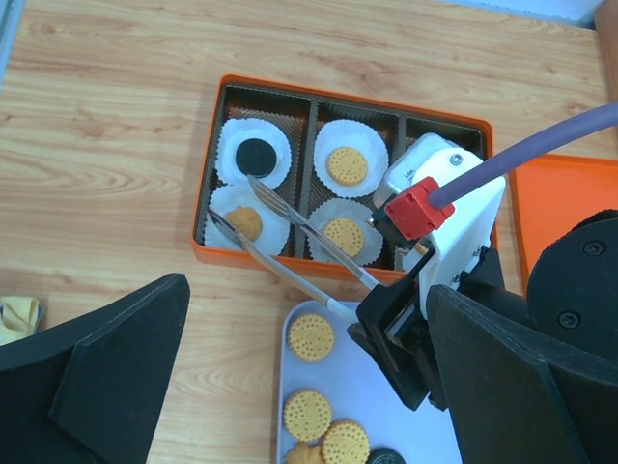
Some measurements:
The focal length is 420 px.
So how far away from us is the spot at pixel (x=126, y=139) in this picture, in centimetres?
46.9
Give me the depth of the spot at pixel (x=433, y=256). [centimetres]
18.8
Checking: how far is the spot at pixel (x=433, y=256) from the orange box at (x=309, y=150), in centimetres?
29.2
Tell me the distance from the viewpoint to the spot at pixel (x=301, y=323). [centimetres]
43.0
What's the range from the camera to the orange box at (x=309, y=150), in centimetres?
45.6
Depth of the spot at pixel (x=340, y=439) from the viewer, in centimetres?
40.3
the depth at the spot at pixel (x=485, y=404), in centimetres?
9.9
